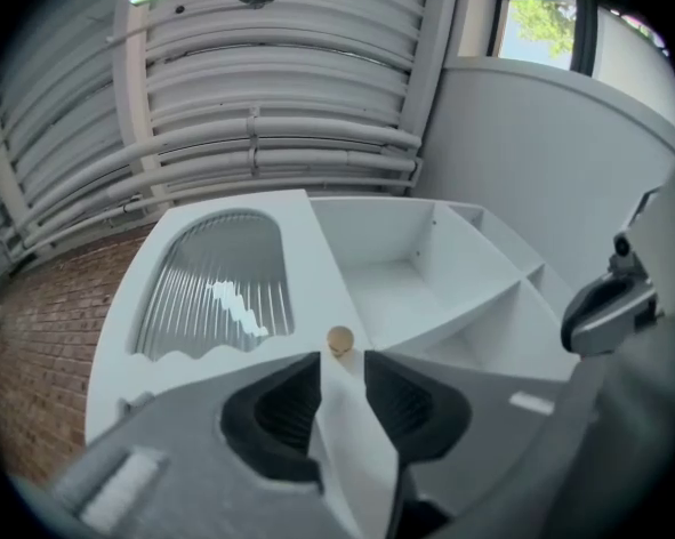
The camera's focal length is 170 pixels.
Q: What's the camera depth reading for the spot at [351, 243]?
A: approx. 0.514 meters
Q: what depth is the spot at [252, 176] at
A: approx. 0.859 meters
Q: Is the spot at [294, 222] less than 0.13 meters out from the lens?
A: nope
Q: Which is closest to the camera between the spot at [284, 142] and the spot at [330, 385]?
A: the spot at [330, 385]
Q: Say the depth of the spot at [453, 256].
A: approx. 0.468 meters
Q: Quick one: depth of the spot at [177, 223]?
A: approx. 0.242 meters
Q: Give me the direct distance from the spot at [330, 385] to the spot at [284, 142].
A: approx. 1.087 meters
